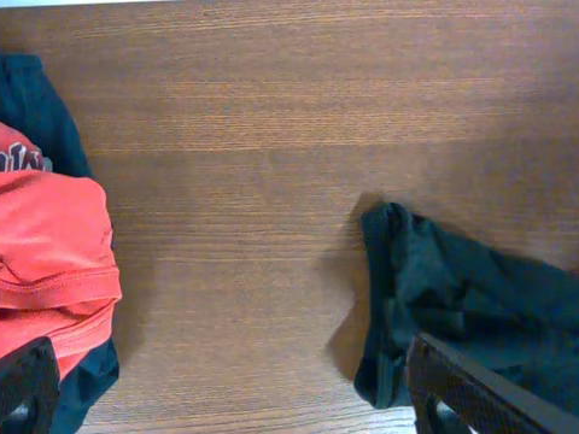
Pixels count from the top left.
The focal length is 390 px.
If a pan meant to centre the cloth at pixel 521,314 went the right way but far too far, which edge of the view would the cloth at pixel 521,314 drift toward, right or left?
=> Left
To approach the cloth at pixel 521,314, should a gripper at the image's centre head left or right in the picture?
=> Right
